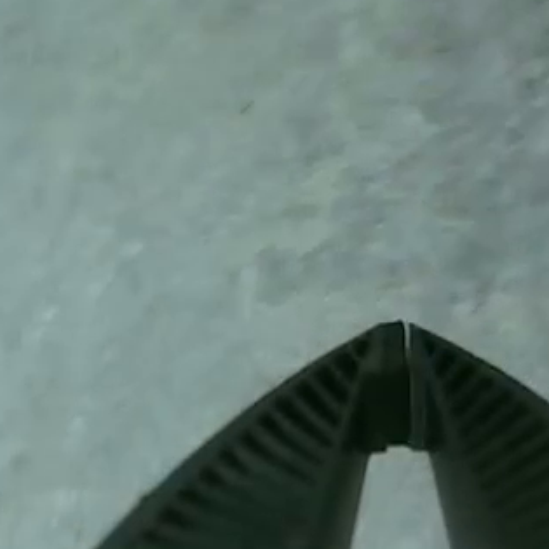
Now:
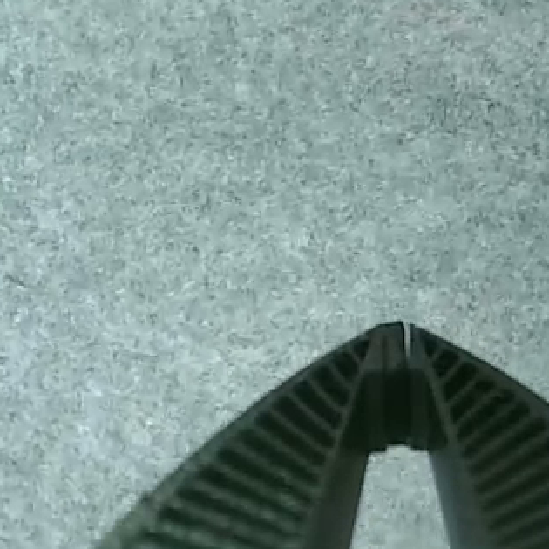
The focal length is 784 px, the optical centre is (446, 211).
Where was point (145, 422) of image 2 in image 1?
out of view
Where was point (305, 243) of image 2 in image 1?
hidden
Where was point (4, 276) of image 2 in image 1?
out of view
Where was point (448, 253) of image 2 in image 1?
hidden
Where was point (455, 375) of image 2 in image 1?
on the gripper
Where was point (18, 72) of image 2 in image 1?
out of view
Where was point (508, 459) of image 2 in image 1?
on the gripper
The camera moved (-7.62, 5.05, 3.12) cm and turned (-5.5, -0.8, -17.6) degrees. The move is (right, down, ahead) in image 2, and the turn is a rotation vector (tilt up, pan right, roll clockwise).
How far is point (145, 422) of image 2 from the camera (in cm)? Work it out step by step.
Match in image 1: out of view, so can't triangulate
Depth ≈ 29.0 cm
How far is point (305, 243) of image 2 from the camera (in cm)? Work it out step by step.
Match in image 1: hidden, so can't triangulate
Depth ≈ 27.5 cm
